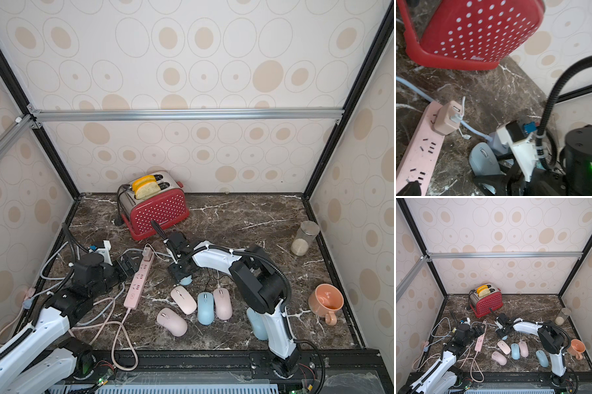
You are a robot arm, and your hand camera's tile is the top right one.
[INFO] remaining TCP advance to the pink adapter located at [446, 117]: 10.1 centimeters.
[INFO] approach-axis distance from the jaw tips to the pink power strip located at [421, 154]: 8.4 centimeters.
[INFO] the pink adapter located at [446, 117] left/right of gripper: Left.
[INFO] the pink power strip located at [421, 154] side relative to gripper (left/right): Left.
